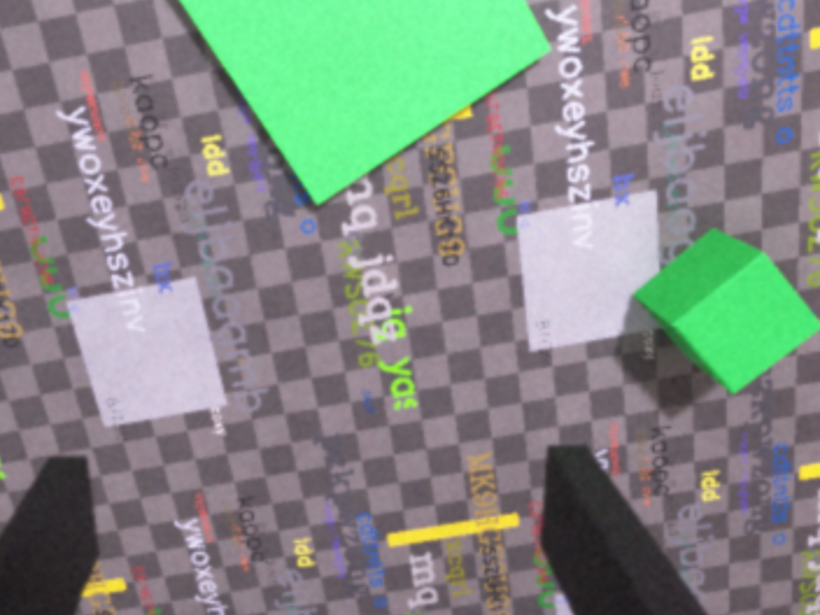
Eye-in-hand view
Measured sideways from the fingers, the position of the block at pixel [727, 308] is 144 mm right.
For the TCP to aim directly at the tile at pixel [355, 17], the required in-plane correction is 15 mm right and 63 mm up.
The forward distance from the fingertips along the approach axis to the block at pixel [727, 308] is 182 mm.
